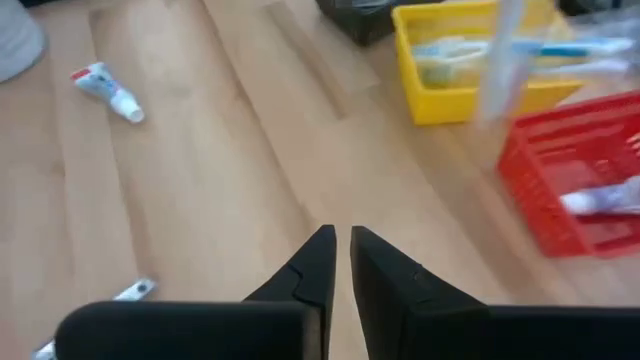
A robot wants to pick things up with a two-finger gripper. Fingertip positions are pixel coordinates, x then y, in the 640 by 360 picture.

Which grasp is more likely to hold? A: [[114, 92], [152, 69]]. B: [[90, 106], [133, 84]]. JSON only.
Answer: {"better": "B", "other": "finger_hits_object"}

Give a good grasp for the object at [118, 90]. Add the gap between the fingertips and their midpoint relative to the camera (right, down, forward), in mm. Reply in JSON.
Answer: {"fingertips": [[92, 107], [132, 84]], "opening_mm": 45, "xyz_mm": [-210, -89, 330]}

